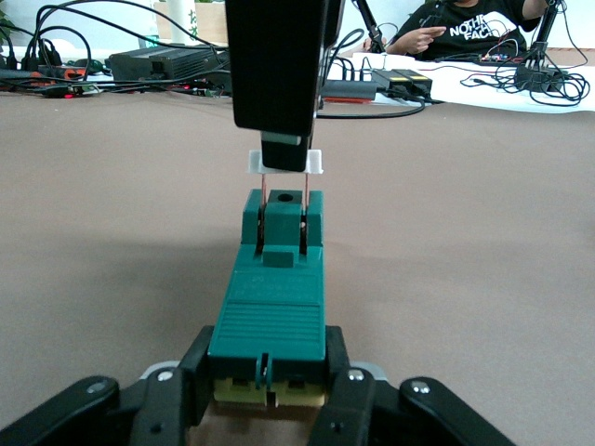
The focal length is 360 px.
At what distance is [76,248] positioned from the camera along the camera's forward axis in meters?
0.229

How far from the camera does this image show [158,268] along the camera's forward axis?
0.214m

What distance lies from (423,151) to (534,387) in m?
0.288

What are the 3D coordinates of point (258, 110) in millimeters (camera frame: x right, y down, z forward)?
(-16, -46, 141)

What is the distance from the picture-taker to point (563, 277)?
214 mm

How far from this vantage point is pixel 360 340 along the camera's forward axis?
17.1cm

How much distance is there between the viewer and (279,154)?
16.6cm

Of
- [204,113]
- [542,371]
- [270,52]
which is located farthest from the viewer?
[204,113]

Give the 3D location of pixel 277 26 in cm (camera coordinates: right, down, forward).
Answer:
(-0.8, -6.7, 12.0)

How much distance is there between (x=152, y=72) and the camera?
0.650 m

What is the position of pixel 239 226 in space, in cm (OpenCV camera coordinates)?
(-4.3, -0.1, 25.6)

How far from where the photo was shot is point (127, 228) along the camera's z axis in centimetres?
25.2

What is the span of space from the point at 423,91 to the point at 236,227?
1.766 feet

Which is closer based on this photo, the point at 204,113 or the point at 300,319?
the point at 300,319

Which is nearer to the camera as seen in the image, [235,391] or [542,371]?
[235,391]

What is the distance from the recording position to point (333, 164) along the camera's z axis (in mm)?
358

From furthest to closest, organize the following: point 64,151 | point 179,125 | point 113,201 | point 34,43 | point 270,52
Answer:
point 34,43, point 179,125, point 64,151, point 113,201, point 270,52

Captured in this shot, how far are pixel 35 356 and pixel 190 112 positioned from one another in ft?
1.381

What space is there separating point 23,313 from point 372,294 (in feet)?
0.594

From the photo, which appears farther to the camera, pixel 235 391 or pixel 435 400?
pixel 235 391

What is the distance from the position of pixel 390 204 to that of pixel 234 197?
4.94 inches

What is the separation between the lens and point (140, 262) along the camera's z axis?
21.9 centimetres

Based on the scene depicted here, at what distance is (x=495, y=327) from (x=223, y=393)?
13.4cm
